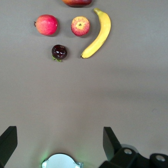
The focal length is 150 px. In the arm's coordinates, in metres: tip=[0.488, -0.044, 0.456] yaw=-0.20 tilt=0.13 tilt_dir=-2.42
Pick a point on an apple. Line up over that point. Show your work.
Apple: at (80, 26)
Spot straight below the gripper: (75, 72)
Gap right in the picture ≈ 0.023 m
Gap up in the picture ≈ 0.175 m
Picture right, in the arm's axes = (cos(yaw), sin(yaw)) = (cos(-0.20), sin(-0.20)) = (0.980, -0.199)
Picture up, in the arm's axes = (-sin(yaw), cos(yaw)) = (0.199, 0.980)
Move = gap right × picture right + gap up × picture up = 0.023 × (0.980, -0.199) + 0.175 × (0.199, 0.980) = (0.057, 0.167) m
Target = tip + move = (0.488, -0.044) + (0.057, 0.167) = (0.545, 0.123) m
Length of the move = √(0.057² + 0.167²) = 0.176 m
Lined up to begin with (within 0.02 m)? 0.176 ≥ 0.02, so no
